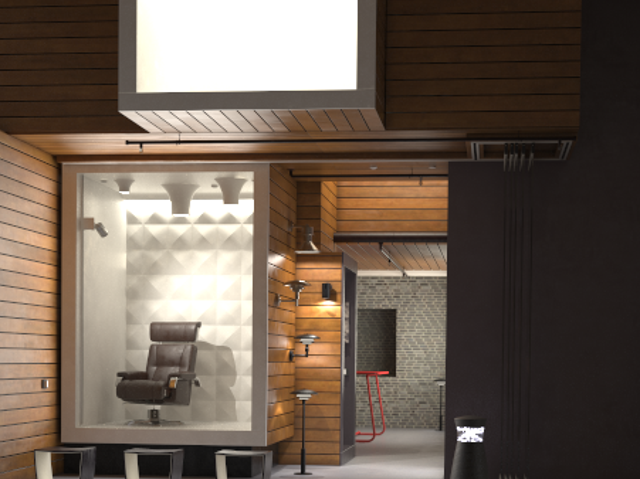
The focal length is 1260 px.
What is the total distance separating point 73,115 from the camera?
11.0 metres

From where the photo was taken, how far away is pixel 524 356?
11678 mm

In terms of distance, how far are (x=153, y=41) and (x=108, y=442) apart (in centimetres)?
390

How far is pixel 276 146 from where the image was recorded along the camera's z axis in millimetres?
11503

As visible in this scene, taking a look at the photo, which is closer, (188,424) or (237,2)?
(237,2)

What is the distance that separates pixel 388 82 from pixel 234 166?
206 centimetres

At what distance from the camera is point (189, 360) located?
13.1m

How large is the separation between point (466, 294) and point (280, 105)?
302 cm

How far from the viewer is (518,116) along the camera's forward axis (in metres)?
10.5

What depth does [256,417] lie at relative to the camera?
11818 millimetres

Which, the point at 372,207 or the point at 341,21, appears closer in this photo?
the point at 341,21

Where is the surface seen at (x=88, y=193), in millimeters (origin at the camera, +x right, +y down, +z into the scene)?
(-2284, -444, 12623)

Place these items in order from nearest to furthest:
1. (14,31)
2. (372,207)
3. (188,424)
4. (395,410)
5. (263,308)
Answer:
(14,31) → (263,308) → (188,424) → (372,207) → (395,410)

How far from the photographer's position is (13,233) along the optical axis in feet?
36.5

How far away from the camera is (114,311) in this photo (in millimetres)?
13372

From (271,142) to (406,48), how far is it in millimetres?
1365

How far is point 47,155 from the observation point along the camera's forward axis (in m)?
12.0

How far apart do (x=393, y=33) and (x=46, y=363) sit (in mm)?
4456

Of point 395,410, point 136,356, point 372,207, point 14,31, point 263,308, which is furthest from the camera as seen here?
point 395,410

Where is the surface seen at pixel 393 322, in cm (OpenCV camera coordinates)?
(131, 147, 2221)

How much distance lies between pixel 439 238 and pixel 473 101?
4.16 metres

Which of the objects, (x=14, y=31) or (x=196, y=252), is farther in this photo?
(x=196, y=252)

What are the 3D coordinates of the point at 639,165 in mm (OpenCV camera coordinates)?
(2946, -680, 11710)
